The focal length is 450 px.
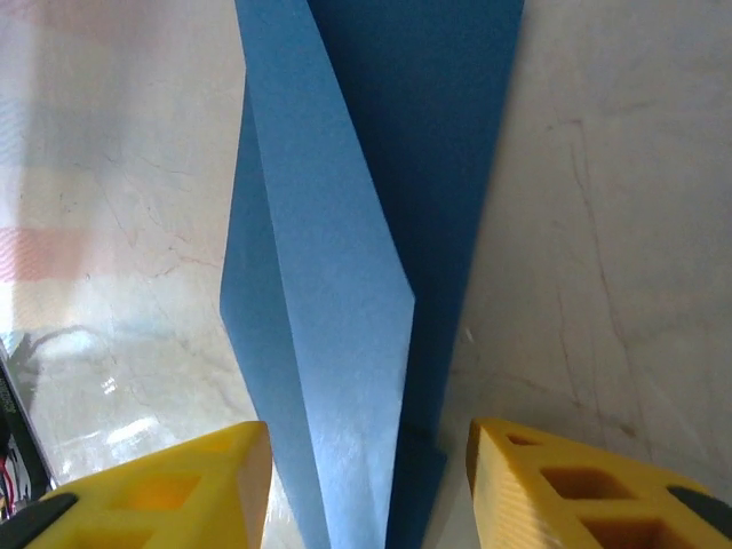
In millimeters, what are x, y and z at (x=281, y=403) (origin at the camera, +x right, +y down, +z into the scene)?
(-26, 41, 146)

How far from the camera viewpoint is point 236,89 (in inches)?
5.95

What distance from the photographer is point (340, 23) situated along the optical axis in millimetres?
118

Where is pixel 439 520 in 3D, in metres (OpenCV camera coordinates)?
(0.020, 0.061, 0.110)

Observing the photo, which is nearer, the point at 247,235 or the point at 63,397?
the point at 247,235

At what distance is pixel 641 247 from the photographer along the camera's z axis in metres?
0.079

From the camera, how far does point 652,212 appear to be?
0.077m

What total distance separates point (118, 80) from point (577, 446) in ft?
0.778

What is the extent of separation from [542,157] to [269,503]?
0.460ft

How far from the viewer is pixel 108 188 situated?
227 mm

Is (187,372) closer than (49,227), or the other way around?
(187,372)

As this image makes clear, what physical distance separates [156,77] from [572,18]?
0.167 metres

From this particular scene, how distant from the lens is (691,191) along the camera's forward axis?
7.3 centimetres

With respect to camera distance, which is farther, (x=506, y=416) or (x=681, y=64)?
(x=506, y=416)

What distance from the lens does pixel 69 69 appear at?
25.1 centimetres

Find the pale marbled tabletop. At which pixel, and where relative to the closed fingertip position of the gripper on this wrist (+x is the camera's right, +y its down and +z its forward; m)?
[114, 400], offset (-0.134, 0.032, 0.148)

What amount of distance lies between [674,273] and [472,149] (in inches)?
1.79

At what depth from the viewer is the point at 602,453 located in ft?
0.240
